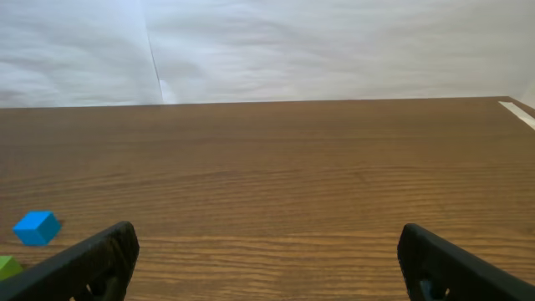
<question>On which side, left or right, of the fingers is the small blue cube at <36, 229>?</question>
<answer>Confirmed: left.</answer>
<question>Ignoring left-right and up-down, how far ahead of the fingers along the gripper's pointing direction is the small blue cube at <36, 229>?</question>
<answer>0.143 m more.</answer>
